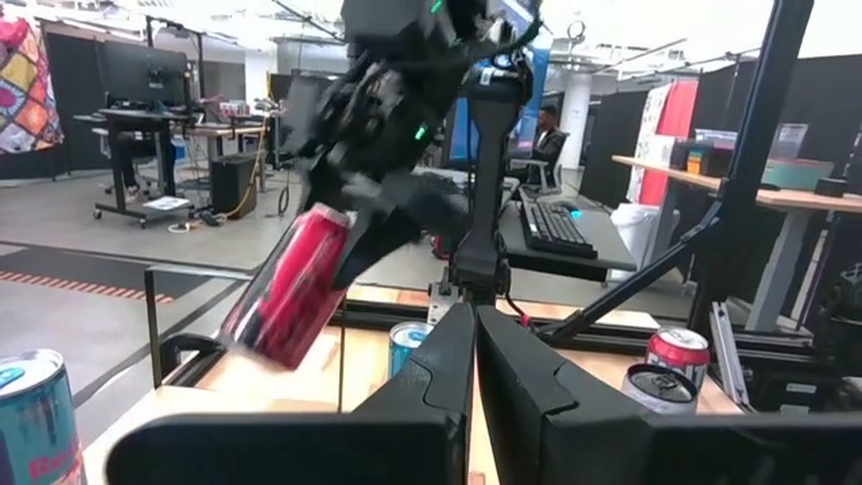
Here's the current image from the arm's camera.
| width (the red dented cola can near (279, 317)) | 62 mm |
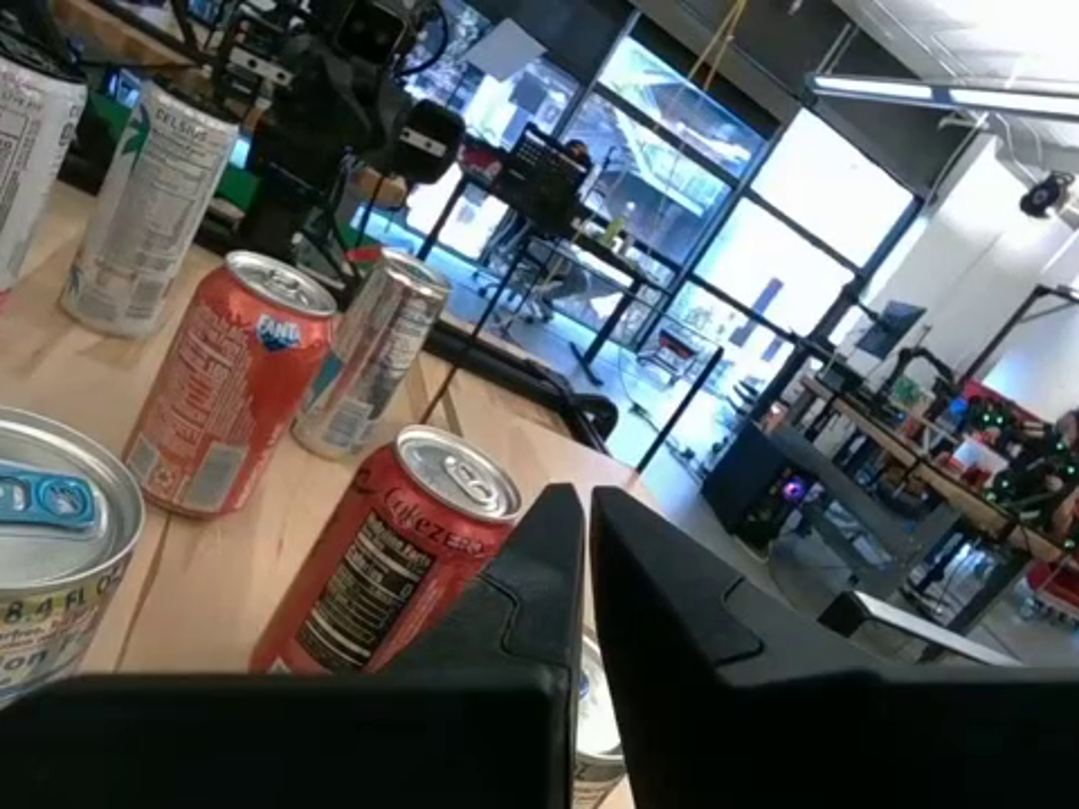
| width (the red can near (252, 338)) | 61 mm |
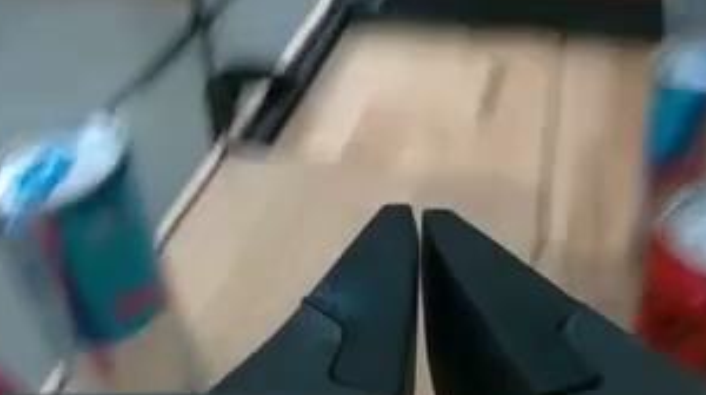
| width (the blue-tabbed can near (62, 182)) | 47 mm |
